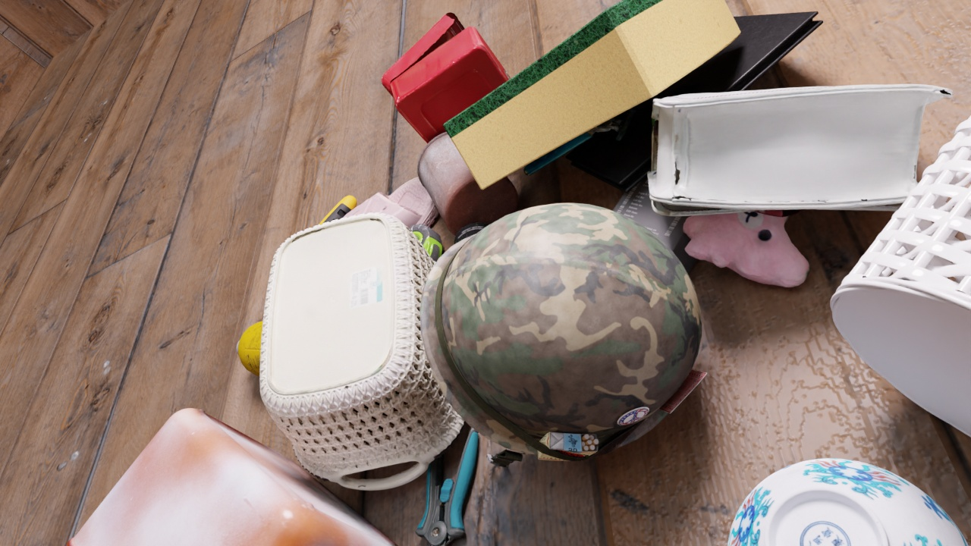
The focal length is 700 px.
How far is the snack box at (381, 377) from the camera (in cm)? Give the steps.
Opposite edges: (396, 309), (396, 431)
True size: about 13.4 cm
Apparent size = 431 - 309 = 122 px
Depth = focal length * true size / apparent size = 700 * 13.4 / 122 = 76.9 cm
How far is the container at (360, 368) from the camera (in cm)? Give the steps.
Opposite edges: (360, 214), (362, 491)
True size: about 26.5 cm
Apparent size = sqrt((362 - 360)^2 + (491 - 214)^2) = 277 px
Depth = focal length * true size / apparent size = 700 * 26.5 / 277 = 67.0 cm
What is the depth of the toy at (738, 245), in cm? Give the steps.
Opposite edges: (685, 246), (809, 268)
True size: about 10.5 cm
Apparent size = sqrt((809 - 685)^2 + (268 - 246)^2) = 126 px
Depth = focal length * true size / apparent size = 700 * 10.5 / 126 = 58.3 cm
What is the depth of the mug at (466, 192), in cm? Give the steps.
Opposite edges: (440, 133), (491, 223)
True size: about 11.8 cm
Apparent size = sqrt((491 - 440)^2 + (223 - 133)^2) = 103 px
Depth = focal length * true size / apparent size = 700 * 11.8 / 103 = 80.2 cm
